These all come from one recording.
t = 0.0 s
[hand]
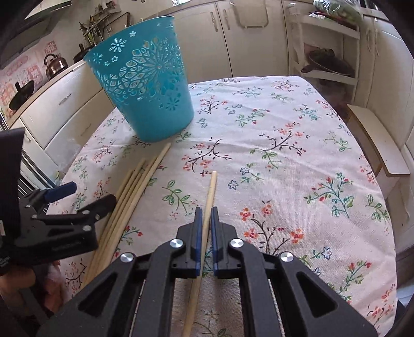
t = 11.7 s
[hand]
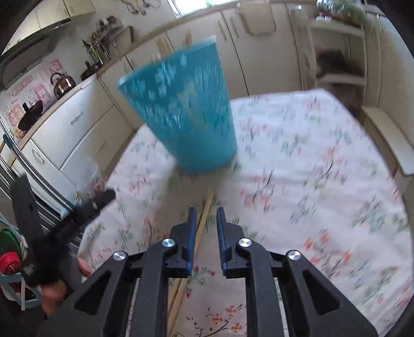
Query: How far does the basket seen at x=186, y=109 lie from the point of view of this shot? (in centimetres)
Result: 14.3 centimeters.
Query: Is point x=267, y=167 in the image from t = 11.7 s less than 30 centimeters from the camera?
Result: Yes.
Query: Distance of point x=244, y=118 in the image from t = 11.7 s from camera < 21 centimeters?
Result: No.
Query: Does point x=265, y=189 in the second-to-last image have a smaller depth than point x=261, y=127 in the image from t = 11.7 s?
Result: Yes.
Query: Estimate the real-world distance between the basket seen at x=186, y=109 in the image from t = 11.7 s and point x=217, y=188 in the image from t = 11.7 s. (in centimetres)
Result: 10.2 centimeters.
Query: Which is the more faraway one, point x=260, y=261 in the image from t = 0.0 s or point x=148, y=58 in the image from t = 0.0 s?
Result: Point x=148, y=58 in the image from t = 0.0 s.
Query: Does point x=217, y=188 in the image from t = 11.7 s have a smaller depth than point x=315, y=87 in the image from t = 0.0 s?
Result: Yes.
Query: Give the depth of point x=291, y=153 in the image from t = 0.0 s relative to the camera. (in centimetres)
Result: 14.7 centimeters.
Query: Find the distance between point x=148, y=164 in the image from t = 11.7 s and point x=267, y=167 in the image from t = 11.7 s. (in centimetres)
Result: 20.6 centimeters.
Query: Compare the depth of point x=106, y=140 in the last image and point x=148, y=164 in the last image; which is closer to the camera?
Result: Point x=148, y=164 in the last image.
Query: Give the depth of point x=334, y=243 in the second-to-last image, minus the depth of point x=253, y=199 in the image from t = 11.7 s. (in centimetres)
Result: -8.8 centimeters.
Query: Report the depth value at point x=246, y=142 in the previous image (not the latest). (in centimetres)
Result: 17.3 centimeters.
